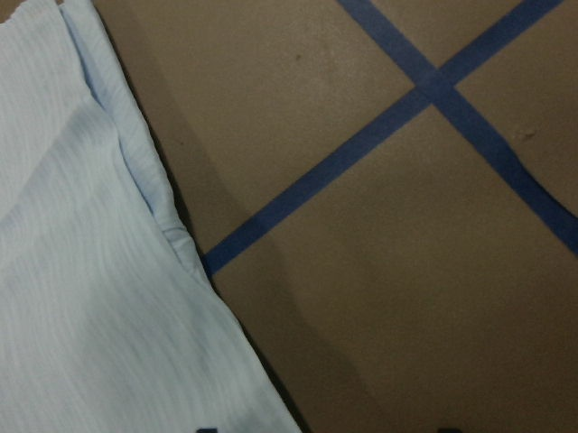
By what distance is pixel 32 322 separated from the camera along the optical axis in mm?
204

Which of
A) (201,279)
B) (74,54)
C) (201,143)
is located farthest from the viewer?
(74,54)

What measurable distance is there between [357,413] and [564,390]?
6.8 centimetres

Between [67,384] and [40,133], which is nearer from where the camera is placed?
[67,384]

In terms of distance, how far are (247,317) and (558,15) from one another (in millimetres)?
166

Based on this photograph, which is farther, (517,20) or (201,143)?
(201,143)

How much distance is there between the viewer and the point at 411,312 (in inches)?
5.99

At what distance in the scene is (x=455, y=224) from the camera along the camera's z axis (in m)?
0.153

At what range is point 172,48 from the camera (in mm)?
213

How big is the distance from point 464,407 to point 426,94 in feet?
0.379

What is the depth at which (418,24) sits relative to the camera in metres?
0.172

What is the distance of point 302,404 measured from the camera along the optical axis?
159 mm

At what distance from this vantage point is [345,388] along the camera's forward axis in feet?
0.507

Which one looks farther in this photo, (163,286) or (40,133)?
(40,133)

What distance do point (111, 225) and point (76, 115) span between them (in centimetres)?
7.2

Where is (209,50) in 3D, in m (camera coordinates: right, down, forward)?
(-0.039, -0.081, 0.205)

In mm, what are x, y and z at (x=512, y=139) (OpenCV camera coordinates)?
(81, -28, 151)

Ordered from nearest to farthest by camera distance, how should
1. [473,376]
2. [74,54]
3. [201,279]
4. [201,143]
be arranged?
[473,376], [201,279], [201,143], [74,54]

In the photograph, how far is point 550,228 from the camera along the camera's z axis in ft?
0.466

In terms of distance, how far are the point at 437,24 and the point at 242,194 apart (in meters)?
0.107

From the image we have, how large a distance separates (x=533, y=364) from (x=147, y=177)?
0.541 ft

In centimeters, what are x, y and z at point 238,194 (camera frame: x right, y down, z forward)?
(-2.3, -0.9, 18.5)

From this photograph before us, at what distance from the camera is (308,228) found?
0.171 m
